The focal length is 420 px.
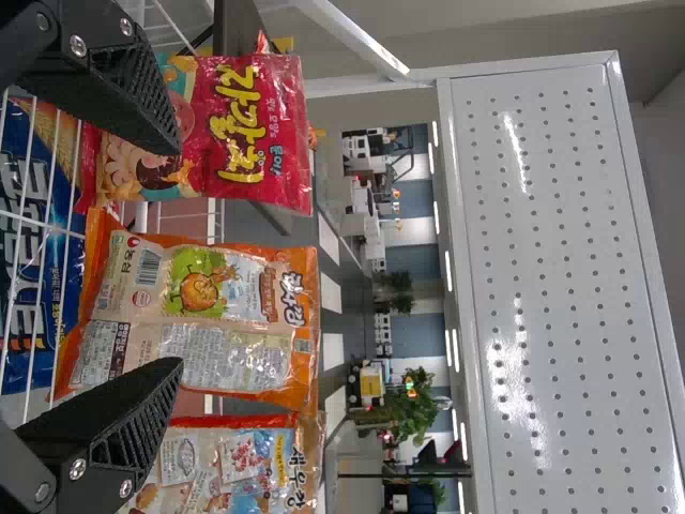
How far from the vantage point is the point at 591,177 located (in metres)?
0.416

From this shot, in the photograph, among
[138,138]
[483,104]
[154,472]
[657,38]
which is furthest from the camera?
[657,38]

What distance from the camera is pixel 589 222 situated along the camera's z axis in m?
0.408

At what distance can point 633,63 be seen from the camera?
2004 millimetres

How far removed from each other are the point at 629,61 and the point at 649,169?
0.566m

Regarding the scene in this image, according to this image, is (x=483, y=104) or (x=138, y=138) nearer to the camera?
(x=138, y=138)

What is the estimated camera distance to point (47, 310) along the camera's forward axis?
39.0 cm

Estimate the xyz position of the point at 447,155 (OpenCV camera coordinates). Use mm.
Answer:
(105, -103, 439)

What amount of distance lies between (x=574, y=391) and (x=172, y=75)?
468 millimetres

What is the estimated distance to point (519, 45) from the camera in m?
1.925

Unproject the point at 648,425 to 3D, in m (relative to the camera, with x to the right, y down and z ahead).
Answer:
(0.262, 0.150, 0.364)

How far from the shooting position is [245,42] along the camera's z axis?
140.4cm

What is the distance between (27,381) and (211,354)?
0.551ft

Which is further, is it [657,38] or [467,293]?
[657,38]

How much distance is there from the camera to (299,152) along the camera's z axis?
0.440 meters

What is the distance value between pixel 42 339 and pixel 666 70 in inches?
103.61

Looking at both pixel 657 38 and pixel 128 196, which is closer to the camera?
pixel 128 196

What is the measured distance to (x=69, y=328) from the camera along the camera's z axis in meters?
0.403

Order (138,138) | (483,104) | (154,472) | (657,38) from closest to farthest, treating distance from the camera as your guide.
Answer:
(138,138) → (154,472) → (483,104) → (657,38)

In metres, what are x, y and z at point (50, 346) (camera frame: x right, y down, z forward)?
(-0.278, 0.086, 0.391)

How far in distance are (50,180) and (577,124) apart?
20.32 inches

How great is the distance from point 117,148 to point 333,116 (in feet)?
7.155

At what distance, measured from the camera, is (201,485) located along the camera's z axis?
14.10 inches
